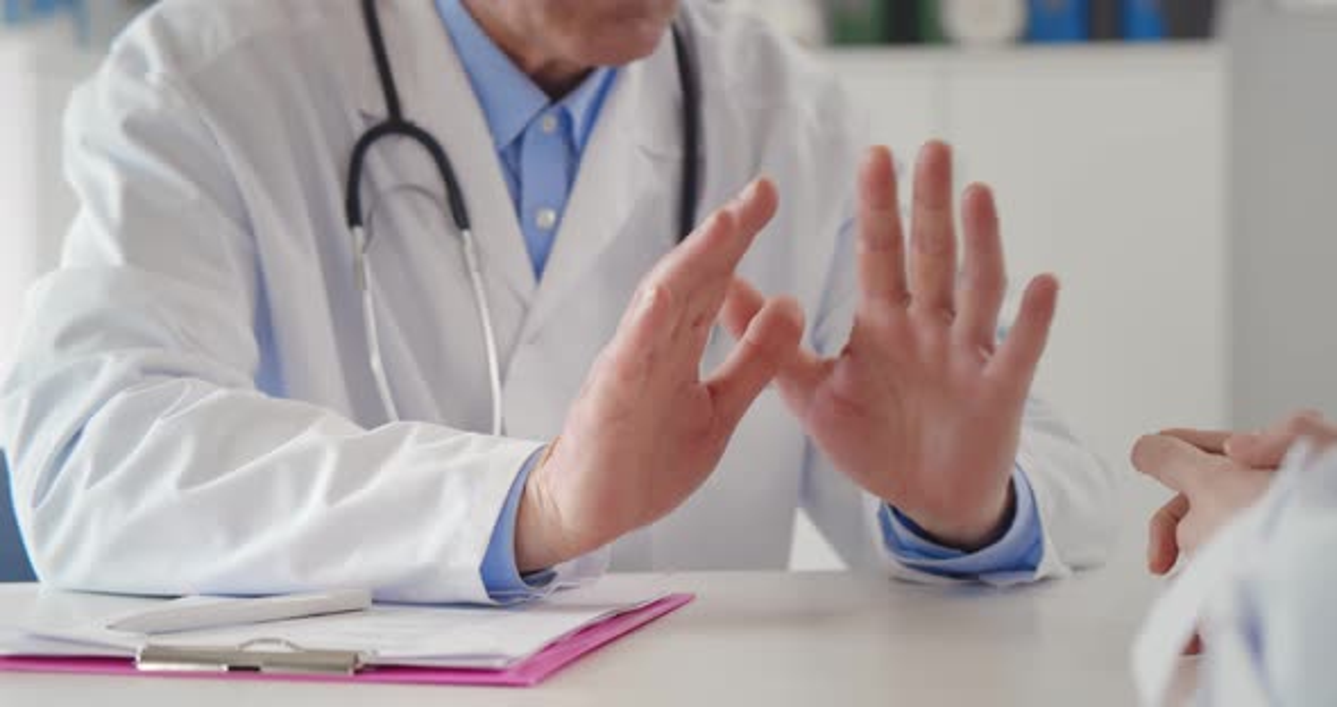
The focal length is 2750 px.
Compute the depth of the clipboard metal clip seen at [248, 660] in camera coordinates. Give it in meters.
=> 1.251 m.
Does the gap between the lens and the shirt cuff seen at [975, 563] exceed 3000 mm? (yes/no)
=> No.
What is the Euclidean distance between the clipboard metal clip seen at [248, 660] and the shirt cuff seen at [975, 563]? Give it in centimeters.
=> 49.2 cm.
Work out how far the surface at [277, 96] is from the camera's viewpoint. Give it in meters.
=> 1.841 m.
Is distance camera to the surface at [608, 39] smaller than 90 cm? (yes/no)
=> No.
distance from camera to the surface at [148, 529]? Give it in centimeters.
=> 150.6 cm.
